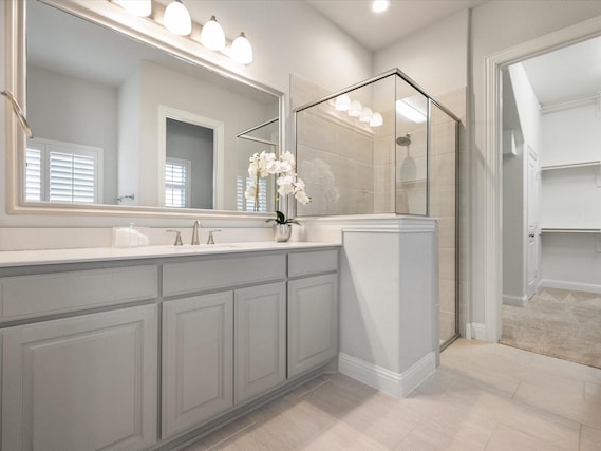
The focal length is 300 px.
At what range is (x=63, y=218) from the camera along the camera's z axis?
55.0 inches

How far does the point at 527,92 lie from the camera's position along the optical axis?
3.88m

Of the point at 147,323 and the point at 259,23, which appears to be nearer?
the point at 147,323

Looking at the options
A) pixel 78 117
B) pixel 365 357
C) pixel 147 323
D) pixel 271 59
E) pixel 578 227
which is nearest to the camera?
pixel 147 323

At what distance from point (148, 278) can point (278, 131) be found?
1.50 m

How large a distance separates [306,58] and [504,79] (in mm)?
2082

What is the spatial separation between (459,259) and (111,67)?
110 inches

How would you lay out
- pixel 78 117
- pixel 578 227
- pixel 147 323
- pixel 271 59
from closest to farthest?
pixel 147 323 < pixel 78 117 < pixel 271 59 < pixel 578 227

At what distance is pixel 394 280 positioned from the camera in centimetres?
172

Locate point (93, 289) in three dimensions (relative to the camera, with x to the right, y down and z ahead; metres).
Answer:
(-0.70, 0.22, 1.04)

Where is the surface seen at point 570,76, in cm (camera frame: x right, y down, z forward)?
(338, -186, 370)

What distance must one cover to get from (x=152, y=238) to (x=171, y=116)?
2.33 feet

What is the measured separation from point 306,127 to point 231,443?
2084 mm

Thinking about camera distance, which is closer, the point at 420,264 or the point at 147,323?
the point at 147,323

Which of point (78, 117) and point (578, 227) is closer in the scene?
point (78, 117)

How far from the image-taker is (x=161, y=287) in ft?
3.93

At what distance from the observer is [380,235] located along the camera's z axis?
1778mm

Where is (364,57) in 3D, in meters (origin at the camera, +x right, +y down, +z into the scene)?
(0.68, -1.77, 3.17)

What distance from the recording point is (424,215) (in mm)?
2009

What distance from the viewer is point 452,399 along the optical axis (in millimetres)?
1668

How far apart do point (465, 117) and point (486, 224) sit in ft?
3.06

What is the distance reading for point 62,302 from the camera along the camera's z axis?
989 mm

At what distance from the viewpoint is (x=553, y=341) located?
8.13 feet
